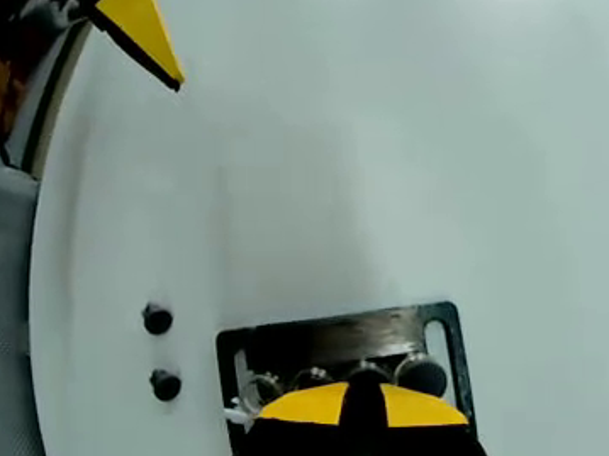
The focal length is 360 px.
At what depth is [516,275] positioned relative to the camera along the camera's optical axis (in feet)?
0.612

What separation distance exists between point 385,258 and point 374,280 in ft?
0.048

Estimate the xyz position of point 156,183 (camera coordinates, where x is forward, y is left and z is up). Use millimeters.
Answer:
(241, 106, 30)

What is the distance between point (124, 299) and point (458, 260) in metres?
0.214

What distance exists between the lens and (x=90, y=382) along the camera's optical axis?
20.4 cm

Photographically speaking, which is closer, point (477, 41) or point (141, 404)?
point (141, 404)

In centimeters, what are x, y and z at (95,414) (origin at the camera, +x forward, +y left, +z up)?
(19.7, 15.0, -12.8)

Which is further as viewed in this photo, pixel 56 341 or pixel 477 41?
pixel 477 41

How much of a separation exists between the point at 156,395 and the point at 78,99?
0.913 feet

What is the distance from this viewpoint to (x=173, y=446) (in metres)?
0.185

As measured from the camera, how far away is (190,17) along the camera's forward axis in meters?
0.296

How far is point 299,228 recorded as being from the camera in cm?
21.5

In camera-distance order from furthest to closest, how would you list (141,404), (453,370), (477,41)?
(477,41)
(141,404)
(453,370)

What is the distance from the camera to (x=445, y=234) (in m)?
0.201

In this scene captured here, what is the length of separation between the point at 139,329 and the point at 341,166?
0.167 metres

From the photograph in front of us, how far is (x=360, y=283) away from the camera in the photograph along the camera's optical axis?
200 mm

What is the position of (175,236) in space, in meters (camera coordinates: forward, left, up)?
(0.226, 0.084, -0.006)

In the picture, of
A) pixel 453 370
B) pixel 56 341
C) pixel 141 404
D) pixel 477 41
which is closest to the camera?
pixel 453 370

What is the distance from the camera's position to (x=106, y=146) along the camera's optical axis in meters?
0.261

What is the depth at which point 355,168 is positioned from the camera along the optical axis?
22.2cm

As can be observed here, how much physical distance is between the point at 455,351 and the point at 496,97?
181 millimetres

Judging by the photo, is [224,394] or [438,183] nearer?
[224,394]

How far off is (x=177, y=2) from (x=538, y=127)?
362 millimetres
